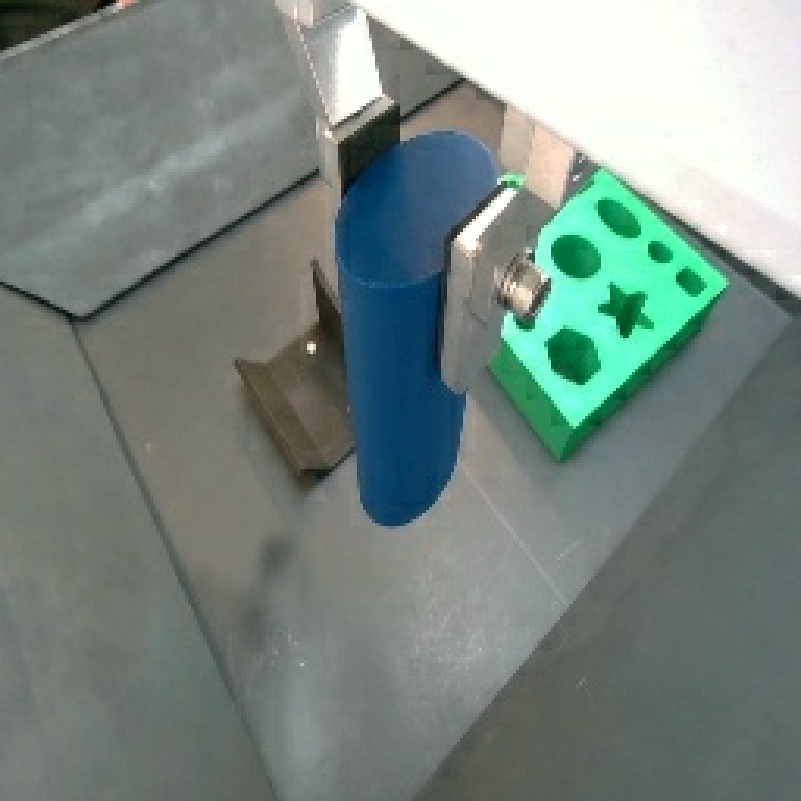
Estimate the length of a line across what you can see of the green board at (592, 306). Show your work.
Real size: about 23.3 cm
Opposite edges: (508, 390), (670, 229)
Size in pixels = sqrt((670 - 508)^2 + (390 - 229)^2) = 228 px
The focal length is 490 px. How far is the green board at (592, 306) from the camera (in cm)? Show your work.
Depth = focal length * real size / size in pixels = 490 * 23.3 / 228 = 50.1 cm
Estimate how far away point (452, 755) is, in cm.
36.0
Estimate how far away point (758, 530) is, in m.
0.359
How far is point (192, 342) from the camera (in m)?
0.537
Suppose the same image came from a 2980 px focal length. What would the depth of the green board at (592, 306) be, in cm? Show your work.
Depth = focal length * real size / size in pixels = 2980 * 23.3 / 228 = 304.5 cm
